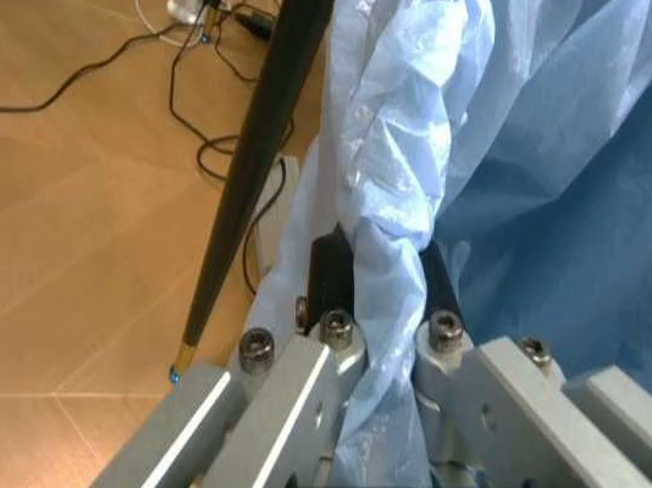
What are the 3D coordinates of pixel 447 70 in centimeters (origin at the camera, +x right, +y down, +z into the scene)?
(3.4, -3.7, 10.9)

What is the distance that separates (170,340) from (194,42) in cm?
68.7

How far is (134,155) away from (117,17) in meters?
0.370

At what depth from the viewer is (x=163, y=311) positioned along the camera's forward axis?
762 millimetres

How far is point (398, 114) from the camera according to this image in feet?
0.349

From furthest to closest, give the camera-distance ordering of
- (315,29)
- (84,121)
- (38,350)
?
1. (84,121)
2. (38,350)
3. (315,29)

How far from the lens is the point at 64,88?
2.921ft

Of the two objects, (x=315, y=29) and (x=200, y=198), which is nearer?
(x=315, y=29)

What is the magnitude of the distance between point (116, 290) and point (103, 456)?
0.220 meters

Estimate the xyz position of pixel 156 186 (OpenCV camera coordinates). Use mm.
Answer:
(-368, -96, 872)

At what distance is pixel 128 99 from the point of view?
944 millimetres

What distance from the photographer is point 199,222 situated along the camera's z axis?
2.868 ft

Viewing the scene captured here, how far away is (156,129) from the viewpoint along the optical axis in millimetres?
937

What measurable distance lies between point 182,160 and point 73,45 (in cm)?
34.6

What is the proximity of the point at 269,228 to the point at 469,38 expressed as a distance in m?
0.782

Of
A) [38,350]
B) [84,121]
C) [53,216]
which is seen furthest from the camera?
[84,121]

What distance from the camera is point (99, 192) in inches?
32.12

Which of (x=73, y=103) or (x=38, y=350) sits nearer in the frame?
(x=38, y=350)

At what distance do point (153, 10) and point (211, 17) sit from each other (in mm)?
175

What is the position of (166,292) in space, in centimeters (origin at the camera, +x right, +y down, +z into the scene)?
(-30.9, 7.0, 78.1)

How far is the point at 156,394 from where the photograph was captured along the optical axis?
699mm

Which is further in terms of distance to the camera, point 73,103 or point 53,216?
point 73,103

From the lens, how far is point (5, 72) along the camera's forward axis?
0.851 metres
